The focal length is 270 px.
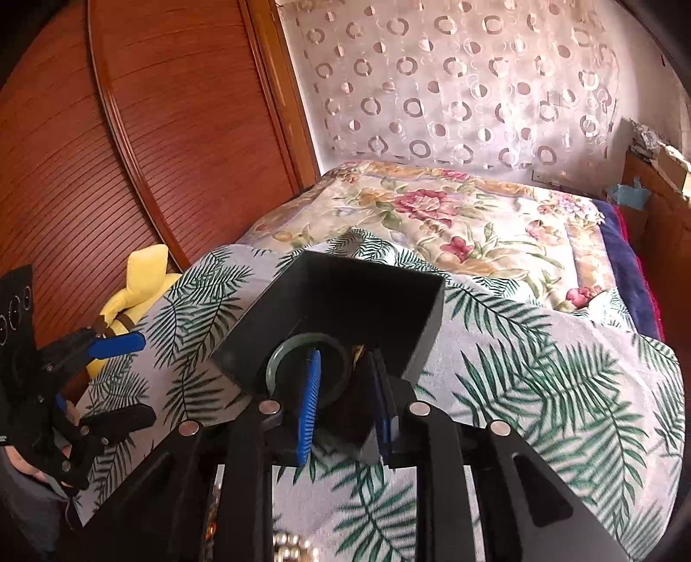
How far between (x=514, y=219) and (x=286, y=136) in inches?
41.72

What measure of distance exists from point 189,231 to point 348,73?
1.62 metres

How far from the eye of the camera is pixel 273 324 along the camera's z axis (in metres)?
0.22

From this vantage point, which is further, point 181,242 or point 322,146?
point 322,146

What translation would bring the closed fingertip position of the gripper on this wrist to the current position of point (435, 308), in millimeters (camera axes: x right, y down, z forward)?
(57, -26, 33)

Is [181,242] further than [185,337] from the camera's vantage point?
Yes

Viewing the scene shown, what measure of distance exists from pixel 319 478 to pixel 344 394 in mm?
66

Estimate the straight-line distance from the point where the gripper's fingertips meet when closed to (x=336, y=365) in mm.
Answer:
77

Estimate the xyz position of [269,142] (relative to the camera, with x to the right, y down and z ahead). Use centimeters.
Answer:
(-34.0, -67.6, 104.2)

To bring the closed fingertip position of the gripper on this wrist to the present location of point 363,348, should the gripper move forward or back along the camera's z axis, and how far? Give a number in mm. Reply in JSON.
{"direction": "forward", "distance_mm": 80}

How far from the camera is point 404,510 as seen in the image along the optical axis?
119mm

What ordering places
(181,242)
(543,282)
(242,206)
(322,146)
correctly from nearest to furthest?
(543,282), (181,242), (242,206), (322,146)

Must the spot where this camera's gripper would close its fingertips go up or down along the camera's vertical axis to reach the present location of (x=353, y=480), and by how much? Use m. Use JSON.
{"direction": "down", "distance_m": 0.086}

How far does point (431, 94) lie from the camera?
1348 mm

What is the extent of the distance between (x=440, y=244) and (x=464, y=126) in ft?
4.24

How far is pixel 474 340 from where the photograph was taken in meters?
0.20

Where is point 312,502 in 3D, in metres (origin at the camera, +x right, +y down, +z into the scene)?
(-0.021, 0.138, 0.133)

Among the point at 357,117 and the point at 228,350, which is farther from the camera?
the point at 357,117

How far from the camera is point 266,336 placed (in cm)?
21.2

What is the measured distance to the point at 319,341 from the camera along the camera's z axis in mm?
220

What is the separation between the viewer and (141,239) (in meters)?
0.69

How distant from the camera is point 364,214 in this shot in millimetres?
943

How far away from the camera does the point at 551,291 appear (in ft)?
1.73

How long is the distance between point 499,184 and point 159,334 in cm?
127.1

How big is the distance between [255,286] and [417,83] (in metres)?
1.82

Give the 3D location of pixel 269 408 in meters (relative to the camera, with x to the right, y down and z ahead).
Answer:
(-0.024, 0.037, 0.076)

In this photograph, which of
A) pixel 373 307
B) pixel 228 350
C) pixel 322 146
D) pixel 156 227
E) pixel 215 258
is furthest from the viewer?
pixel 322 146
